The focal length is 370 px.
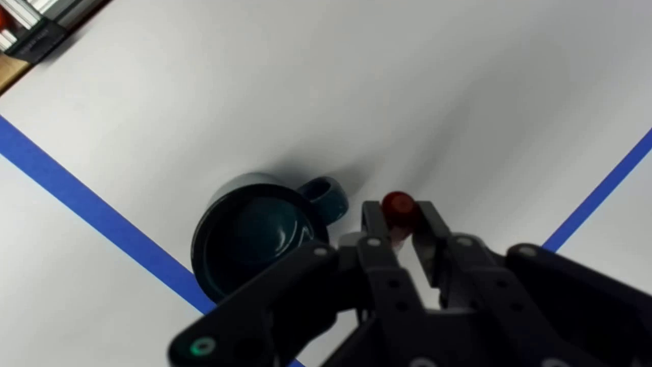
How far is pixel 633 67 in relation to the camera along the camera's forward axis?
1.506 ft

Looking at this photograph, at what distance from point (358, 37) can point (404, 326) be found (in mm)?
332

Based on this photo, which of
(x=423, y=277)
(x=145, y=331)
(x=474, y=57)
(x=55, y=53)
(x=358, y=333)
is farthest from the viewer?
(x=423, y=277)

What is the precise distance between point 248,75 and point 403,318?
11.93 inches

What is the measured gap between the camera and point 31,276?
1.064ft

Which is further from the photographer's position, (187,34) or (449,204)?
(449,204)

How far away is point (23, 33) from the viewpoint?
0.860ft

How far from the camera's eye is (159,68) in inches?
12.65

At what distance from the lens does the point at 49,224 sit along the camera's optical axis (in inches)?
12.62

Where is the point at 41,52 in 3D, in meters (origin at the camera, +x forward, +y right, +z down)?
(0.288, -0.221, -0.102)

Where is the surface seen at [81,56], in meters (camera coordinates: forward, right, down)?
(0.305, -0.201, -0.105)

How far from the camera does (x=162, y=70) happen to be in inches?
12.68

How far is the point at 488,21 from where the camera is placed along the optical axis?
39.7cm

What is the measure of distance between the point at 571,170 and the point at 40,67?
56.1 centimetres

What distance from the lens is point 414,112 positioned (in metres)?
0.394

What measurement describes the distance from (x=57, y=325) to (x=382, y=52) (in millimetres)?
396

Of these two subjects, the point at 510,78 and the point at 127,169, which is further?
the point at 510,78

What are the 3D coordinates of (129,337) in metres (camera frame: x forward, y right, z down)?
(0.356, -0.190, 0.145)

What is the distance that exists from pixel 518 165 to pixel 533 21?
0.160 meters

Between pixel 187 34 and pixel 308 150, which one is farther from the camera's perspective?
pixel 308 150

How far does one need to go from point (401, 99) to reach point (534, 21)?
0.178 meters

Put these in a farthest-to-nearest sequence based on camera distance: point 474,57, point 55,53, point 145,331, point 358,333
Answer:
point 474,57, point 145,331, point 55,53, point 358,333

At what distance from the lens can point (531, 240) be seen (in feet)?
1.536
